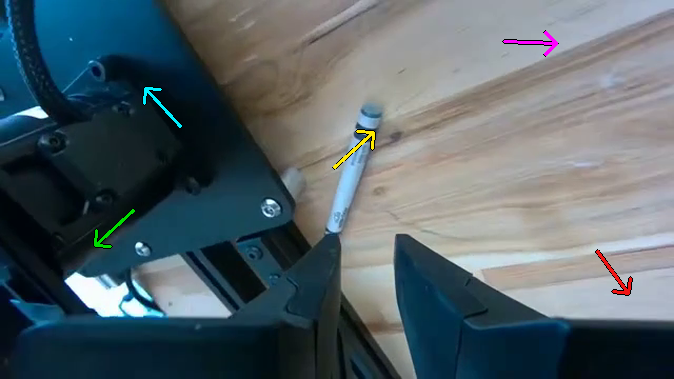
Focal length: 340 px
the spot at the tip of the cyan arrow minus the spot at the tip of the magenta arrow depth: 3.0 centimetres.
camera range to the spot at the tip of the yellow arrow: 13.8 centimetres.
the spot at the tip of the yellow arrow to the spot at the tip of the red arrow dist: 13.2 centimetres.
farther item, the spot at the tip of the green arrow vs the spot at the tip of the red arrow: The spot at the tip of the red arrow.
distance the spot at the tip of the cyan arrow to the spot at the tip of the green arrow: 6.5 centimetres.
